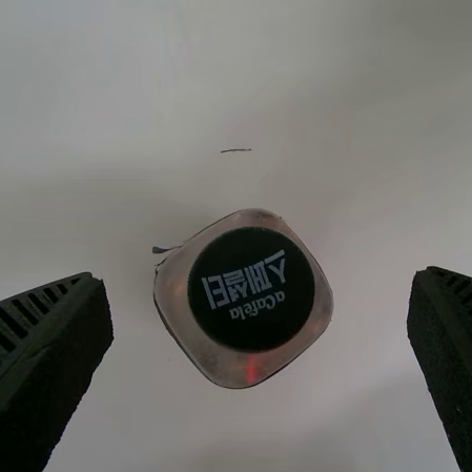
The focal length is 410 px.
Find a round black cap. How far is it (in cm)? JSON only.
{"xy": [251, 278], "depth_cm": 12.1}
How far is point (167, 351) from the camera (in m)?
0.268
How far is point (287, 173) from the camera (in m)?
0.297
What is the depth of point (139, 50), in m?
0.296
